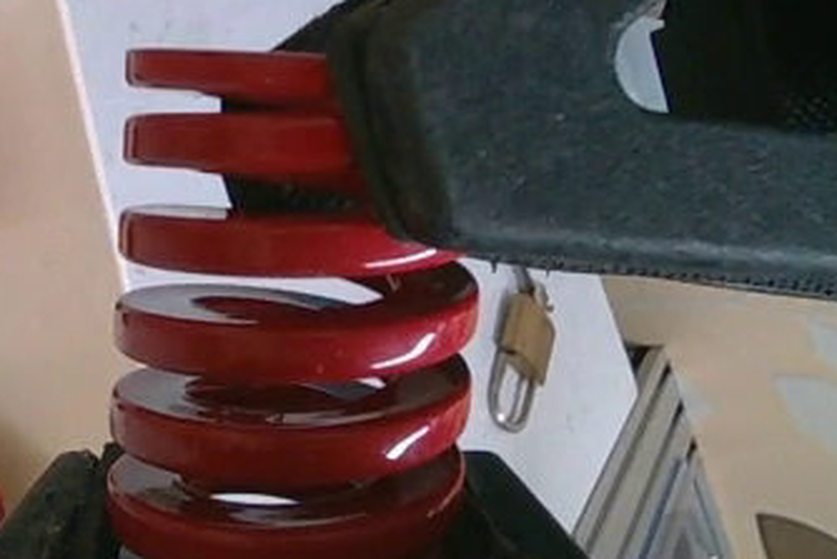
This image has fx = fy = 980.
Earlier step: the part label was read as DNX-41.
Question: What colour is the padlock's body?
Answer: The padlock's body is a brassy gold colour.

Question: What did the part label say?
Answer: The part label said DNX-41.

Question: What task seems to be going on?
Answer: Gripping or handling a coil spring

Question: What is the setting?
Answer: Indoors, in a room

Question: Say how far the tool tip is from the large red spring at (279,404). Report lengths in metres.
Answer: 0.021 m

